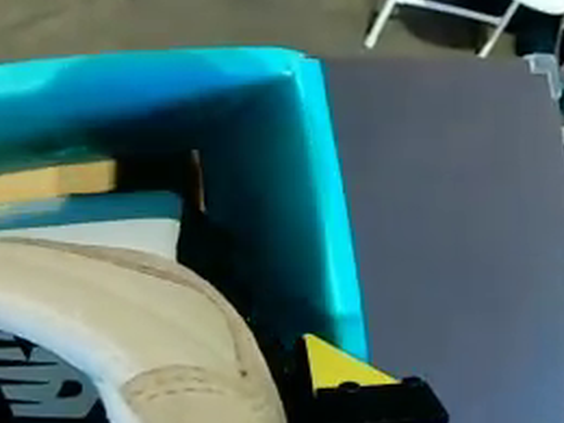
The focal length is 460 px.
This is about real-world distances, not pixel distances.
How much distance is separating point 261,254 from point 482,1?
4.859 feet

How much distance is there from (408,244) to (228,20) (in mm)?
905

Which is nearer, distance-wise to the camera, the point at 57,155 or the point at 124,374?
the point at 124,374

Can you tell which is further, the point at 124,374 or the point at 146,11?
the point at 146,11

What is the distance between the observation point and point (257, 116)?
0.139 metres

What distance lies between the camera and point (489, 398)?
318mm

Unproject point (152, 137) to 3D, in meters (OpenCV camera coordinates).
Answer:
(-0.052, -0.030, 0.179)

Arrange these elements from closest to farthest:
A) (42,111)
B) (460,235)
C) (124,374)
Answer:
(124,374) → (42,111) → (460,235)

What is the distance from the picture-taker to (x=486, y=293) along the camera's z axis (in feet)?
1.038

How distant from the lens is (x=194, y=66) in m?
0.103

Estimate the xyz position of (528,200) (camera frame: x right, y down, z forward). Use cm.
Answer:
(20.0, -0.5, 33.5)

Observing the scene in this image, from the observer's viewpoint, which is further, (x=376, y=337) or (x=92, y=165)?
(x=376, y=337)

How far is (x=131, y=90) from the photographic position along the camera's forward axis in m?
0.106

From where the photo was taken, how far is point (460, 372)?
308 millimetres

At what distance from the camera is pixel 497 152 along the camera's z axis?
323mm

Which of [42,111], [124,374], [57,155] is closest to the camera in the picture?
[124,374]

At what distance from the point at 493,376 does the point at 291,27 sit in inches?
38.71

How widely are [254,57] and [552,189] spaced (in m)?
0.341

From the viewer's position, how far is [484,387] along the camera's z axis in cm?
31.7

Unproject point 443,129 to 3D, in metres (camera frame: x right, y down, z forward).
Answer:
(0.114, -0.056, 0.304)

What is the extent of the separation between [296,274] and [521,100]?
30.3cm

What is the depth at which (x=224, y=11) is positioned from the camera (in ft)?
3.360

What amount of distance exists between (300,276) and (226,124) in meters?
0.069
